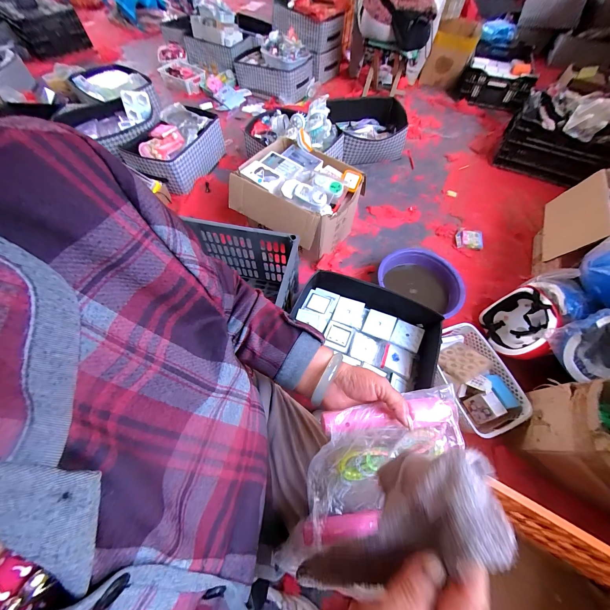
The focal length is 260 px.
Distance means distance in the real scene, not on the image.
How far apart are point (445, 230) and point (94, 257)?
130.0 centimetres

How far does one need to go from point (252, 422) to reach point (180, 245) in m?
0.169

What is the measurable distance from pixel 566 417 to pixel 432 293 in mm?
466

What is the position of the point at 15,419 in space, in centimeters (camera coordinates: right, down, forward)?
(-11.2, 4.4, 10.0)

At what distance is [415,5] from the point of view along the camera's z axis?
132.3 cm

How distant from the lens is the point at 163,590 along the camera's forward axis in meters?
0.164

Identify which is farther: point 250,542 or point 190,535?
point 250,542

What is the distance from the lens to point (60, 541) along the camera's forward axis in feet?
0.368

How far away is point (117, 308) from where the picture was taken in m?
0.167

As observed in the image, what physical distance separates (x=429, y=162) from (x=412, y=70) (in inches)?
32.35

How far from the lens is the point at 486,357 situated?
800 millimetres

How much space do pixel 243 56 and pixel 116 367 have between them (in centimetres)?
247.8

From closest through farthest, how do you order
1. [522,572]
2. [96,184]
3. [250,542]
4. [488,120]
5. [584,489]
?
1. [96,184]
2. [250,542]
3. [584,489]
4. [522,572]
5. [488,120]

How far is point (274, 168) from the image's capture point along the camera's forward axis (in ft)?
3.051

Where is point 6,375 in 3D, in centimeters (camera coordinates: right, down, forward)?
(-12.3, 2.9, 10.7)

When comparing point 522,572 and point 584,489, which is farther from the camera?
point 522,572

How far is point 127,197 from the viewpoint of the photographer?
6.78 inches

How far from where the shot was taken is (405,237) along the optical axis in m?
1.083

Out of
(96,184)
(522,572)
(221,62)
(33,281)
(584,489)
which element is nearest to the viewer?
(33,281)

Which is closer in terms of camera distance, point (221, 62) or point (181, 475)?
point (181, 475)

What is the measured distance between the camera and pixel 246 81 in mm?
2034

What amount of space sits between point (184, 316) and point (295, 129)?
1.232 metres

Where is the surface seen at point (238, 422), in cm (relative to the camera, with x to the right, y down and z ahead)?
(-5.7, 10.1, 22.4)
